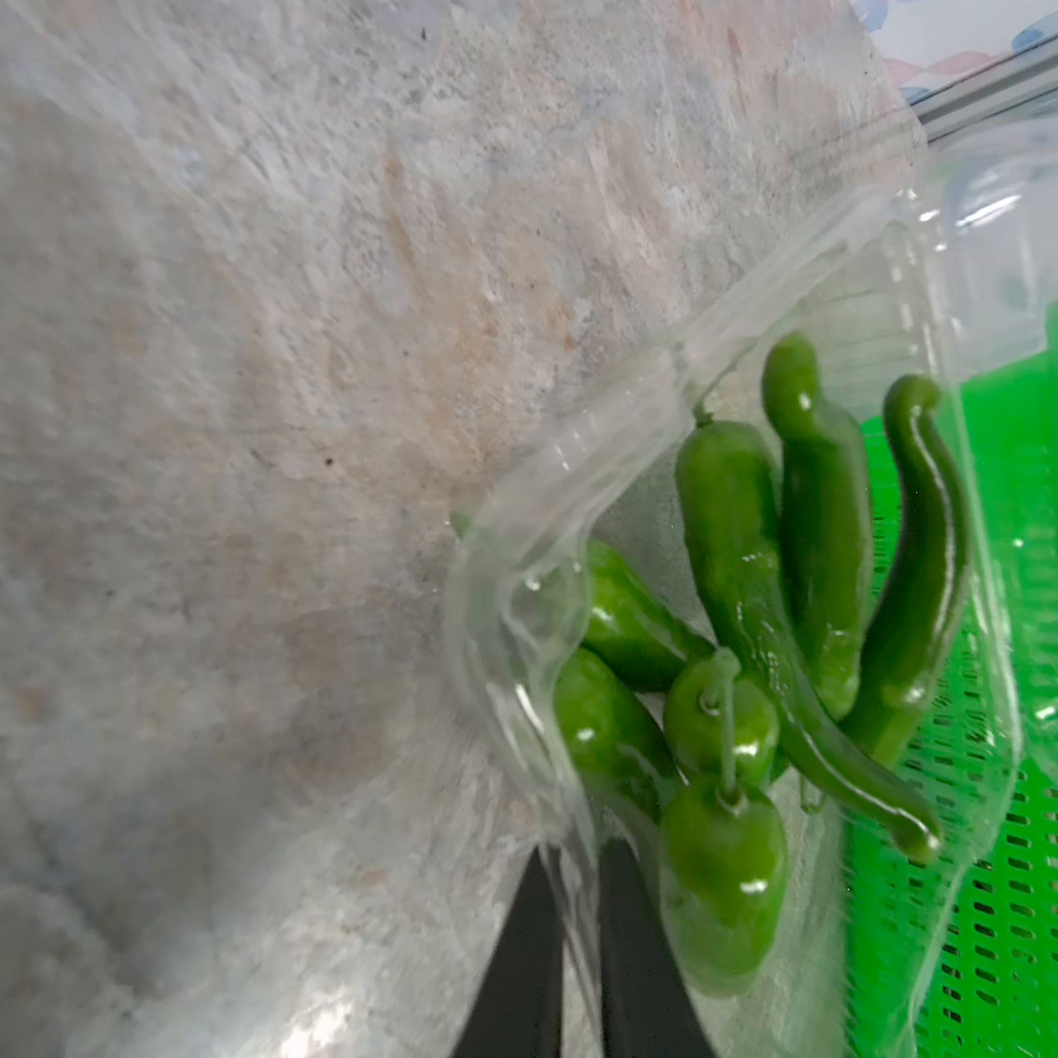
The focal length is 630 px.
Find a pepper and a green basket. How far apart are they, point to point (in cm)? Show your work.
Pepper: at (829, 531), depth ≈ 13.0 cm
Green basket: at (1040, 954), depth ≈ 21.5 cm
Gap in the image plane ≈ 17.5 cm
Depth gap = 21.5 - 13.0 = 8.5 cm
Straight-line distance = √(gap in the image plane² + depth gap²) = √(17.5² + 8.5²) = 19.5 cm
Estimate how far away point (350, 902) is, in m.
0.109
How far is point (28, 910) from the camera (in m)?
0.078
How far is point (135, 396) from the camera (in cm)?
9.0
